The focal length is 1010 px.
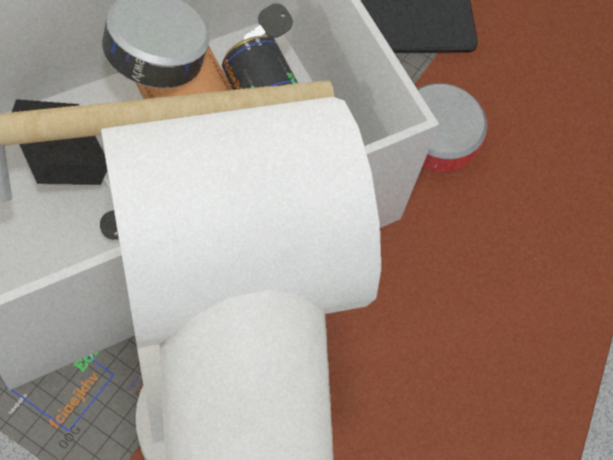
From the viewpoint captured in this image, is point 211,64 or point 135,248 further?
point 211,64

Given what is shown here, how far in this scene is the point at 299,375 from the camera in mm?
420

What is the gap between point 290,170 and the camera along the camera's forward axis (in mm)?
409

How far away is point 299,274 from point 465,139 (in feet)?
1.88

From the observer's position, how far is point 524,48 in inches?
41.40

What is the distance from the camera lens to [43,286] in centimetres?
70.8

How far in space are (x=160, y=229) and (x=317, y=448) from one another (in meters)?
0.12

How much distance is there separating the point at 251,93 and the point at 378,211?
160 mm

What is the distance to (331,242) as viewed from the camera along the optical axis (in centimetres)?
41.1

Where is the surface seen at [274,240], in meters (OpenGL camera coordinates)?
(-0.013, -0.004, -0.404)

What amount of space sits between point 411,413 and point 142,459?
23.0 centimetres

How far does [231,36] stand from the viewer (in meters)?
1.02

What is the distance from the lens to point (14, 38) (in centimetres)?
87.0

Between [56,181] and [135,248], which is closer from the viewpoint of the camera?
[135,248]

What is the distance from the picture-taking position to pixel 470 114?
3.173 feet

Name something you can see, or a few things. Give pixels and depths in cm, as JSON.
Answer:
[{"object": "key", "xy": [273, 21], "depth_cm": 88.2}, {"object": "hammer", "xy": [82, 119], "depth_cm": 79.8}, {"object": "can", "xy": [155, 41], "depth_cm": 81.4}]

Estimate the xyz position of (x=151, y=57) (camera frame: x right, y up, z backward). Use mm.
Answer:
(-123, 136, -804)
